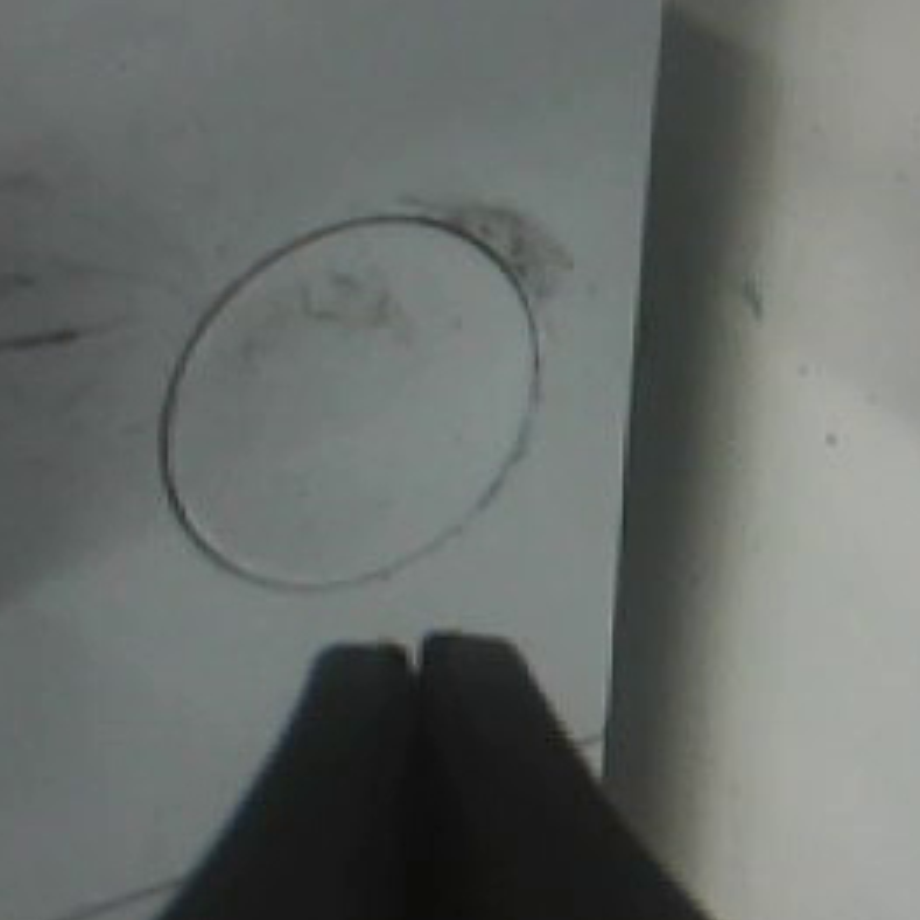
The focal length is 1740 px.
What does the flat round button measure across (cm)?
Answer: 3.6 centimetres
From this vantage point, how far off is the flat round button (cm)?
Answer: 14.9 centimetres
